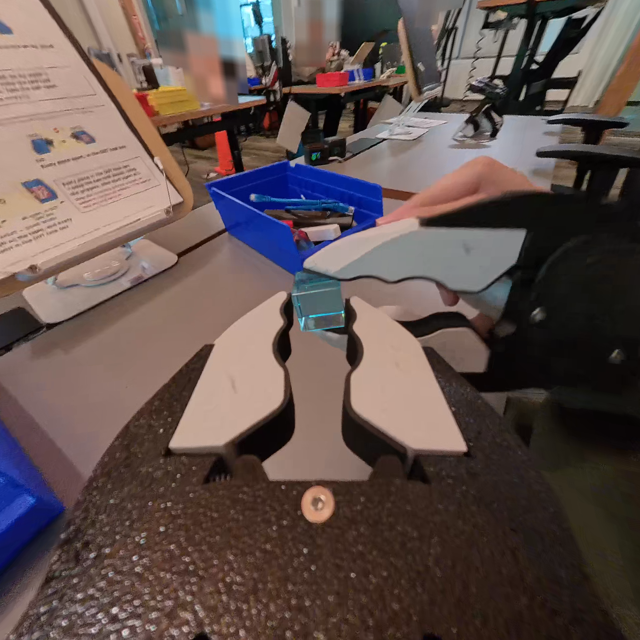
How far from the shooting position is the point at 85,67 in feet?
1.25

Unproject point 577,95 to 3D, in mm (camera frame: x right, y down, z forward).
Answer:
(4744, -4142, 4947)

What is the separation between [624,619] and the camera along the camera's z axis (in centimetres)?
14.1

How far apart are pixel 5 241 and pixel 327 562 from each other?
479mm

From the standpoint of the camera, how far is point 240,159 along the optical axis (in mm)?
2340

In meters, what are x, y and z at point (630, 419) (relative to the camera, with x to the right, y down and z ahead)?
(0.239, 0.077, 0.206)

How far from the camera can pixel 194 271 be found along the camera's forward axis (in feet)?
1.64

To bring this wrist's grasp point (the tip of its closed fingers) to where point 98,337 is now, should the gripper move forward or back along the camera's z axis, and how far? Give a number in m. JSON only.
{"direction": "forward", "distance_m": 0.244}

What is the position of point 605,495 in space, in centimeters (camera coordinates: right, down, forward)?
(18.4, 11.3, 17.3)

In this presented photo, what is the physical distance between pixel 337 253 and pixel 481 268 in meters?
0.06

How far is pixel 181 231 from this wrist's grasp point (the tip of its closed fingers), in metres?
0.61

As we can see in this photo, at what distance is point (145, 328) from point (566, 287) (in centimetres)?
45.9

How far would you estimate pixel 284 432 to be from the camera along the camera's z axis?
0.07 metres

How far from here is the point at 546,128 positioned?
111.7 centimetres

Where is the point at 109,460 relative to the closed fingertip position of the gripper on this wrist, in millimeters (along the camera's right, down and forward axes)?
(-46, 42, -84)

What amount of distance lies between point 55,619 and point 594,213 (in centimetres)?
17.3

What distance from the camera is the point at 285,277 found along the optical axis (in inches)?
18.61

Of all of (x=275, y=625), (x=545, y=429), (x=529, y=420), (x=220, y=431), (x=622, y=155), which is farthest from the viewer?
(x=622, y=155)

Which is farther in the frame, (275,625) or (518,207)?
(518,207)

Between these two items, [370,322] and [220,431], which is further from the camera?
[370,322]

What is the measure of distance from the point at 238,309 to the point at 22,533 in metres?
0.29

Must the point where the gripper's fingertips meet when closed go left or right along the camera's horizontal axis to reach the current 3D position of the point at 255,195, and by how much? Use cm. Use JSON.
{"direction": "left", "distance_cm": 11.4}

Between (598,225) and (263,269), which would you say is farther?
(263,269)

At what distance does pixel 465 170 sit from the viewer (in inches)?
5.43

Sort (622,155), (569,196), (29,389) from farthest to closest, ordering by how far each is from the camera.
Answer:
1. (622,155)
2. (29,389)
3. (569,196)

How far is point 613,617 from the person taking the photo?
0.14 metres

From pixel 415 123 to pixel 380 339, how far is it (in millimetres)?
1604
